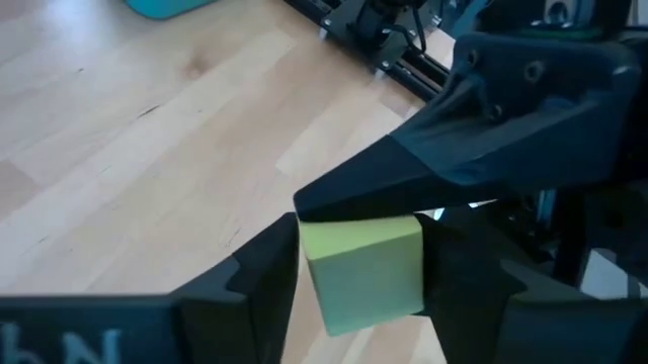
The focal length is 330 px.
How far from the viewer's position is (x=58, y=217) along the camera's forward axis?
0.948ft

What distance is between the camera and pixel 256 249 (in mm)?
79

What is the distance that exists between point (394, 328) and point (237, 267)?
0.31 m

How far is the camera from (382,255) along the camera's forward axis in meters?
0.09

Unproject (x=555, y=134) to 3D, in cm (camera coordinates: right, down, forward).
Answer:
(5.5, -1.1, 7.6)

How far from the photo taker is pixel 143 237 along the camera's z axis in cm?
30.3

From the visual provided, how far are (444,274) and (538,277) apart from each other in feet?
0.07

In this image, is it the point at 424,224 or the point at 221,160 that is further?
the point at 221,160

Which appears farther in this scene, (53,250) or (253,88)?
(253,88)

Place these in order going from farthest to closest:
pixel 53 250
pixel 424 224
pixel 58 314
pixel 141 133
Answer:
pixel 141 133, pixel 53 250, pixel 424 224, pixel 58 314

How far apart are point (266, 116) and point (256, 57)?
0.10 m

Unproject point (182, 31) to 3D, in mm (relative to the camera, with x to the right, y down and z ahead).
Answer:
(-185, -196, 427)

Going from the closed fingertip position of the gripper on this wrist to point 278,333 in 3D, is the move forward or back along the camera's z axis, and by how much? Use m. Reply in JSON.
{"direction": "back", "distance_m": 0.023}

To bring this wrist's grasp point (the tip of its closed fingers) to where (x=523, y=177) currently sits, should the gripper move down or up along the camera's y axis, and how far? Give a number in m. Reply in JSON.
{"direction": "up", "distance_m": 0.019}

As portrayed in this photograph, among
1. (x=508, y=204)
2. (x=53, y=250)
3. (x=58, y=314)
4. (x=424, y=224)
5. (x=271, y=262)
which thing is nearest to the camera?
(x=58, y=314)

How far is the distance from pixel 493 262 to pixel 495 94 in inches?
1.97

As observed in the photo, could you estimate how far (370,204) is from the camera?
9.2 centimetres

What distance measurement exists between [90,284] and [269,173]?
0.19 metres

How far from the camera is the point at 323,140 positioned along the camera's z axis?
0.41m

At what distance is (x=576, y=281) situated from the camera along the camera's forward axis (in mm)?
108

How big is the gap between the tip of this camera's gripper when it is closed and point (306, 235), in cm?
2.1

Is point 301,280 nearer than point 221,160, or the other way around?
point 301,280

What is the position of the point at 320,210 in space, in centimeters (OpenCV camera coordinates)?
(-0.1, 0.9, 9.6)

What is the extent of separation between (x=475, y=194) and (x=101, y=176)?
34.5cm

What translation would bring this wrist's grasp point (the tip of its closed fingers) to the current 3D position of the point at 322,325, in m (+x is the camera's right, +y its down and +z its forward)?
(-0.011, 0.122, 0.207)

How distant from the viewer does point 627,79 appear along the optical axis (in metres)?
0.07

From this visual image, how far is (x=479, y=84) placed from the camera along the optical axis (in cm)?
10.0
